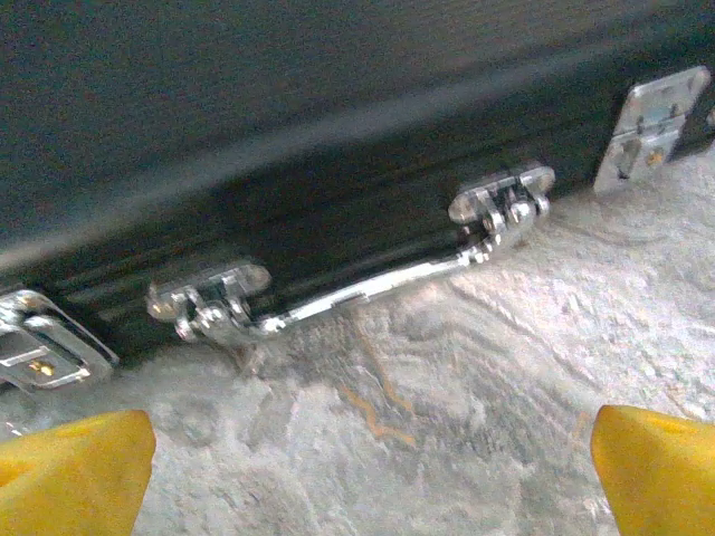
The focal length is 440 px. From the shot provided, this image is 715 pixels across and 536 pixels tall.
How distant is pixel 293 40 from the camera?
0.140 meters

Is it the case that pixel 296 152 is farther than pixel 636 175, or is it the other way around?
pixel 636 175

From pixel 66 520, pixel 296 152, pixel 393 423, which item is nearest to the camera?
pixel 66 520

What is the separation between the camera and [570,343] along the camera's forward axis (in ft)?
0.469

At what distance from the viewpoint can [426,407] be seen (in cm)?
13.6

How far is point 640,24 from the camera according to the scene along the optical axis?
126 mm

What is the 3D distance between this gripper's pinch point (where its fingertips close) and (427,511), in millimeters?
45

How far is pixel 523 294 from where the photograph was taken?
155 millimetres

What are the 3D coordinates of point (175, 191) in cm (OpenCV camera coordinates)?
(-4.7, -1.9, 10.9)

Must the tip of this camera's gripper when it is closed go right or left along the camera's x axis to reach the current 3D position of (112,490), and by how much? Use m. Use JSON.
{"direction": "left", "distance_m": 0.048}

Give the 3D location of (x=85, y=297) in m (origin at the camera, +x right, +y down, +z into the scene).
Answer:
(-0.075, 0.008, 0.118)

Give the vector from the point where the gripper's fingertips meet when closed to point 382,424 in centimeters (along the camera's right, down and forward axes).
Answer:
(0.5, 1.3, 4.2)

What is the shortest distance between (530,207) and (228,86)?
0.096 metres

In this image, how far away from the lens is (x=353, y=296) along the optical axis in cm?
15.3

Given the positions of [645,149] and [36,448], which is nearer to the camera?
[36,448]

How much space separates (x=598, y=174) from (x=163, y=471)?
171 mm

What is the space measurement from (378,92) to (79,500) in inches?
4.38

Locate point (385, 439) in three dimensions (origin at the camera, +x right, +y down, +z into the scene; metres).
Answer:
(0.007, 0.051, 0.132)

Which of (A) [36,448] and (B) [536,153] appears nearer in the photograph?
(A) [36,448]

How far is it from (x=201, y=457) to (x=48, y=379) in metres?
0.051

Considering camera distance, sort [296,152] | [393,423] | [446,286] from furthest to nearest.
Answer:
[446,286], [393,423], [296,152]

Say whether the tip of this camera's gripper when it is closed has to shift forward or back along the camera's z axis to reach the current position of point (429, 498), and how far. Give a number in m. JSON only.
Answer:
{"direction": "forward", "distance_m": 0.029}

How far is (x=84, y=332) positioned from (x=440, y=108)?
0.387ft

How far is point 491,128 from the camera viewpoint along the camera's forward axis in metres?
0.124

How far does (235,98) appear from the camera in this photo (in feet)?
0.406

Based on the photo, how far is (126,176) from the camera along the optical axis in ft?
0.363

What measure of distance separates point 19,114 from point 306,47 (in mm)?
90
